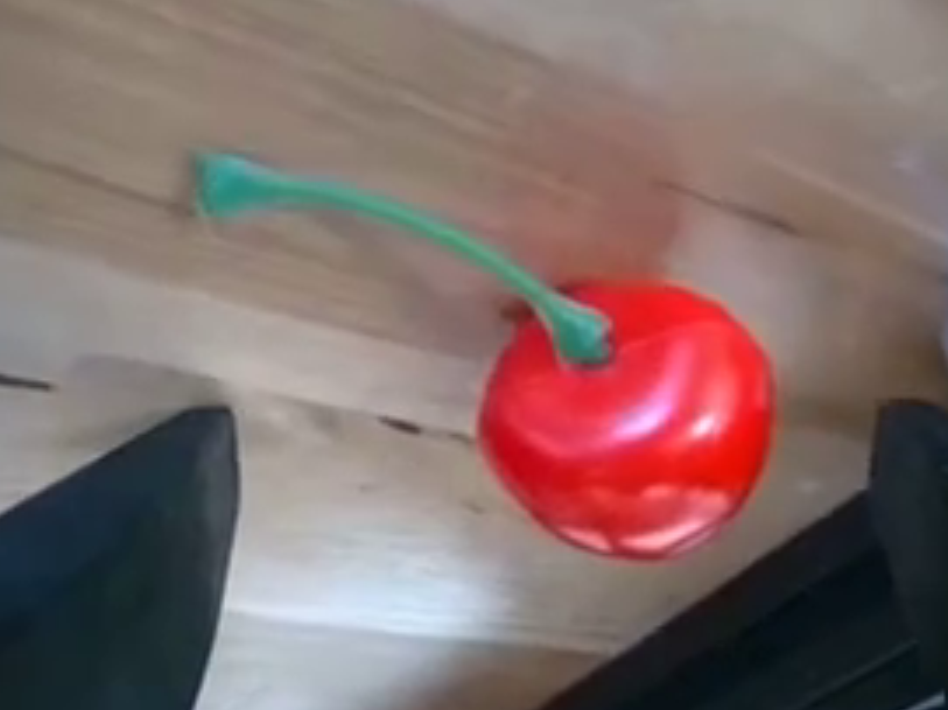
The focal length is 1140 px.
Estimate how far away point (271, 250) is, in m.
0.098
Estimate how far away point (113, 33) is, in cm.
7.9
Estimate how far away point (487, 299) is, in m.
0.109
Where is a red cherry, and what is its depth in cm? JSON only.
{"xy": [624, 442], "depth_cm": 10.1}
